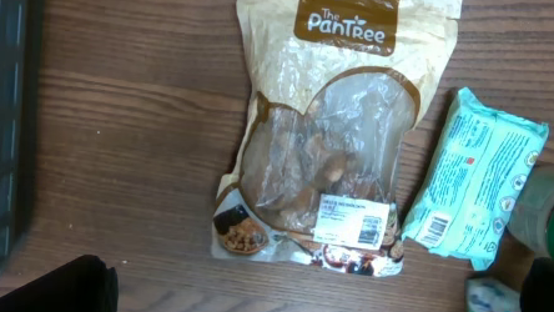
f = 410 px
Q1. Set the gripper width for the white barcode label at (352, 219): how wide is it (millimeters)?
A1. A gripper closing on the white barcode label at (352, 219) needs an opening of about 48 mm.

Q2. What's the 3D distance the white barcode label at (352, 219) to the snack pouch at (349, 31) (millimeters)?
A2. The real-world distance between the white barcode label at (352, 219) and the snack pouch at (349, 31) is approximately 129 mm.

Q3. How far into the scene is the white barcode label at (352, 219), counting from the camera (millimeters)?
A3. The white barcode label at (352, 219) is at a depth of 285 mm.

Q4. What distance separates the snack pouch at (349, 31) from the camera (millimeters)?
A4. The snack pouch at (349, 31) lies at roughly 275 mm from the camera.

